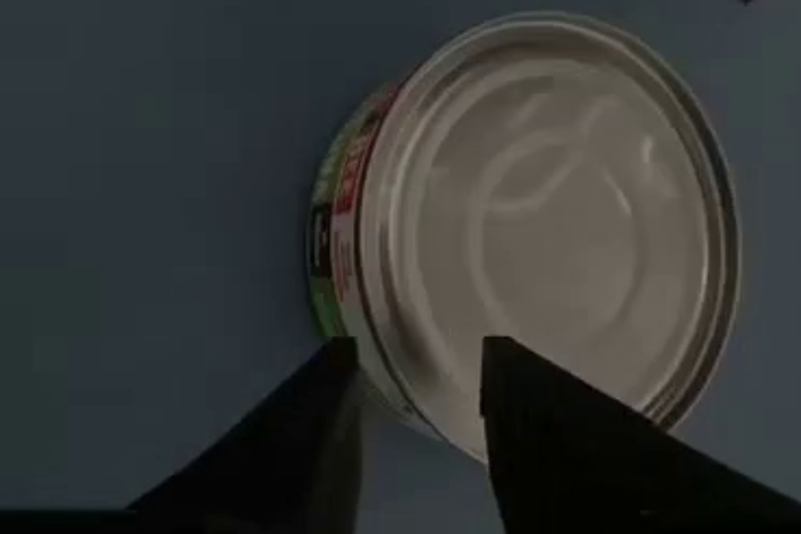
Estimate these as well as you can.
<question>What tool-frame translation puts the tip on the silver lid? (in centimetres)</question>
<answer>right: 2.6 centimetres, up: 1.3 centimetres, forward: 2.8 centimetres</answer>
